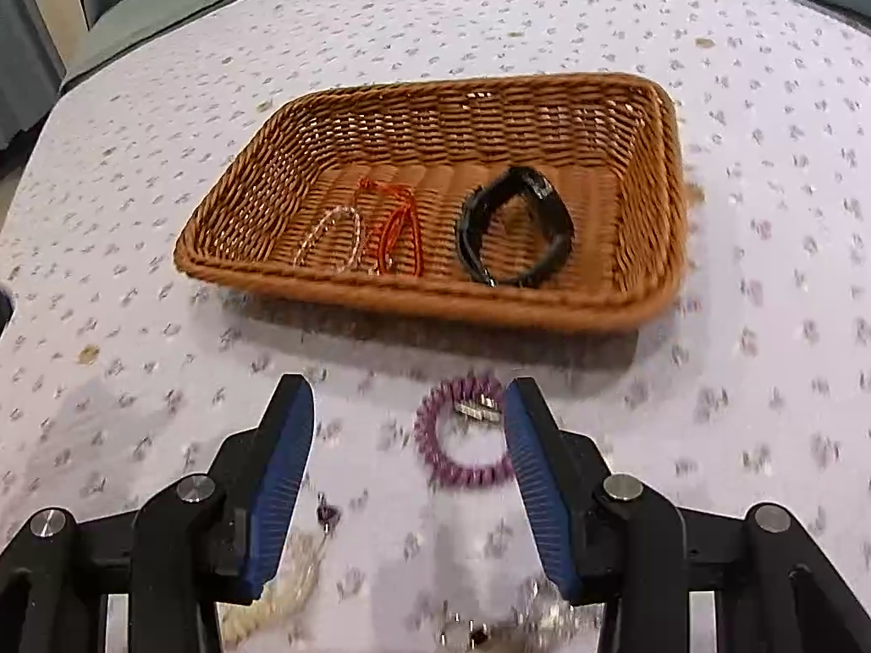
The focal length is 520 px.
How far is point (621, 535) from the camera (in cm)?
6.5
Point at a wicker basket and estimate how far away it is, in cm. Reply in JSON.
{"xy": [602, 137], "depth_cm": 32.1}
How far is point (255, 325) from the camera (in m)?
0.320
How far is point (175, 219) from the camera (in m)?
0.428
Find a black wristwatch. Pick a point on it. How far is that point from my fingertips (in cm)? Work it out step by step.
Where the fingertips would meet: at (412, 399), depth: about 12.9 cm
Black wristwatch: at (526, 183), depth: about 27.1 cm
Ahead = object depth - fingertip depth = 27.1 - 12.9 = 14.2 cm
Right of the fingertips: about 6.2 cm
Down from the fingertips: about -7.5 cm
Straight-line distance = sqrt(ahead^2 + right^2 + down^2) = sqrt(14.2^2 + 6.2^2 + (-7.5)^2) = 17.2 cm
